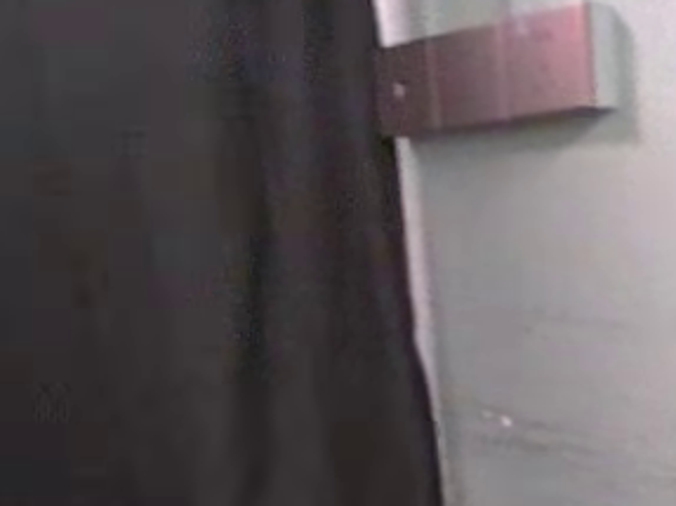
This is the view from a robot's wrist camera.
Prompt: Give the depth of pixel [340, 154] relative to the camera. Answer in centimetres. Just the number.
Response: 96.1

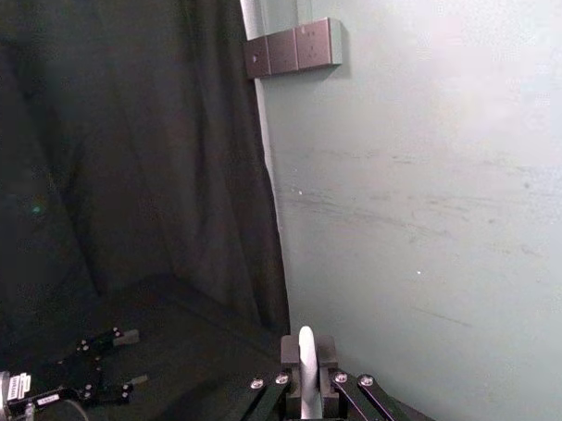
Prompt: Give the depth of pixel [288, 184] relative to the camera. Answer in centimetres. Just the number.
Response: 97.5

